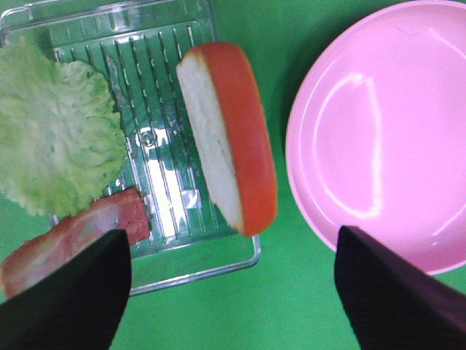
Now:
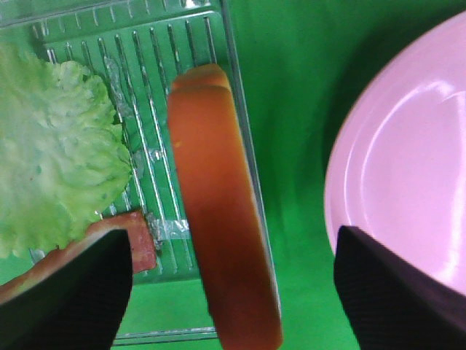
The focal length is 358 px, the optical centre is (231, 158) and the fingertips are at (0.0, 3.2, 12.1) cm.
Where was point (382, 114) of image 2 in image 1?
[320, 96]
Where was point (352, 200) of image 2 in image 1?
[305, 165]
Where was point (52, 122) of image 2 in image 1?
[62, 111]
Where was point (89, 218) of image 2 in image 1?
[93, 193]
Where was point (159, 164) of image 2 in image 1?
[149, 148]
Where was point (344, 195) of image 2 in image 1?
[300, 159]
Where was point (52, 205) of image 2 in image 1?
[64, 179]
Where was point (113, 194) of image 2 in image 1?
[111, 173]
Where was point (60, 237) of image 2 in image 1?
[72, 206]
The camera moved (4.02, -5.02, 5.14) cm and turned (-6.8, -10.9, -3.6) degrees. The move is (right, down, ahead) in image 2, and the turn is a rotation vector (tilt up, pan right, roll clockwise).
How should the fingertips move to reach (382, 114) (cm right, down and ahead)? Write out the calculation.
Same point in image 1: (320, 96)
Lens distortion: small
Corrected for the turn = (320, 96) rotated by (6.8, 10.9, 3.6) degrees = (406, 53)
Parallax in y = 53 − 114 = -61 px
Pixels from centre = 53 − 158 = -105 px
Depth = (focal length × move down − pixels from centre × move ahead) ÷ parallax = (358 × (-5.02) − (-105) × 5.14) ÷ (-61) = (-1797.16 − (-539.7)) ÷ (-61) = -1257.46 ÷ (-61) = 20.6 cm
Right of the camera = (x − centre x) × depth ÷ focal length = (382 − 231) × 20.6 ÷ 358 = 8.7 cm
Down from the camera = (y − centre y) × depth ÷ focal length = (114 − 158) × 20.6 ÷ 358 = -2.5 cm
Offset = (right, down, depth) − fingertips = (8.7, -2.5, 20.6) − (0.0, 3.2, 12.1) = (8.7, -5.7, 8.5) cm
Would the fingertips close on that exact spot? no
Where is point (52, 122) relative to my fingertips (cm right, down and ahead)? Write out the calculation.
Same point in image 1: (62, 111)
Lens distortion: small
Corrected for the turn = (62, 111) rotated by (6.8, 10.9, 3.6) degrees = (141, 63)
Parallax in x = 141 − 52 = 89 px
Pixels from centre = 141 − 231 = -90 px
Depth = (focal length × move right − pixels from centre × move ahead) ÷ parallax = (358 × 4.02 − (-90) × 5.14) ÷ 89 = (1439.16 − (-462.6)) ÷ 89 = 1901.76 ÷ 89 = 21.4 cm
Right of the camera ≈ -10.5 cm
Down from the camera ≈ -2.1 cm
Offset = (right, down, depth) − fingertips = (-10.5, -2.1, 21.4) − (0.0, 3.2, 12.1) = (-10.5, -5.3, 9.3) cm
Would the fingertips close on that exact spot? no
